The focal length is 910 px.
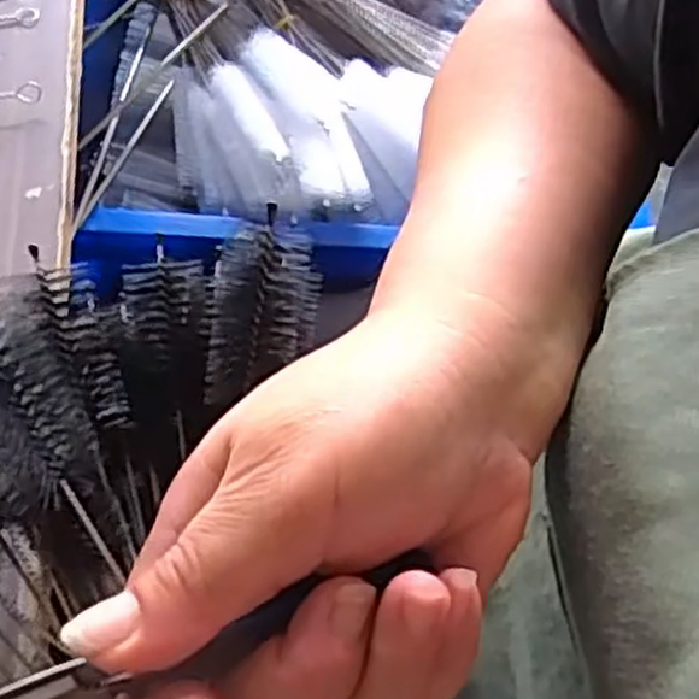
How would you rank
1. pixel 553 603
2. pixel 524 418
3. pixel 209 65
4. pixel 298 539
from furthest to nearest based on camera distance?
pixel 209 65 → pixel 553 603 → pixel 524 418 → pixel 298 539

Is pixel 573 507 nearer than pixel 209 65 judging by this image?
Yes

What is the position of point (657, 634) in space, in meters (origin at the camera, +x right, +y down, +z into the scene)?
(0.068, 0.062, 0.219)

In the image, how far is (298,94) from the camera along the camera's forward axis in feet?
1.82

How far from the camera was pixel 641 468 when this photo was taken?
0.23m

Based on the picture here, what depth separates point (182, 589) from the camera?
0.21 metres

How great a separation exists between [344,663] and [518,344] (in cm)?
8.7

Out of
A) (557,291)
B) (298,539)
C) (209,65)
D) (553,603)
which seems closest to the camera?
(298,539)

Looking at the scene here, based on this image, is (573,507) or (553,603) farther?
(553,603)

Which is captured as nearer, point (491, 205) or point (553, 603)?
point (491, 205)

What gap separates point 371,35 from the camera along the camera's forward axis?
614mm

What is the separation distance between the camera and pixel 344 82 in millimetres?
560

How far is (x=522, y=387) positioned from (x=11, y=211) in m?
0.25

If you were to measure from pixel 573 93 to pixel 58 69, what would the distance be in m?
0.25

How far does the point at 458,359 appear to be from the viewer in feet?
0.73

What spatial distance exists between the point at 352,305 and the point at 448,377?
31.7 centimetres

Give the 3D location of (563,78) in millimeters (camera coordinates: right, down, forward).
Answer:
(74, -94, 311)

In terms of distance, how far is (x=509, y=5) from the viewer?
351 mm

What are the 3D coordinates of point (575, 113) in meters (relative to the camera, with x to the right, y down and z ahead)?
(0.076, -0.080, 0.303)

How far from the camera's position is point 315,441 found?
0.21 m

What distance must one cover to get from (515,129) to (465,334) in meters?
0.10

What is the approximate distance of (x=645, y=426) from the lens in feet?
0.75

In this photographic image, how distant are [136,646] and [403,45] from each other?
502 millimetres
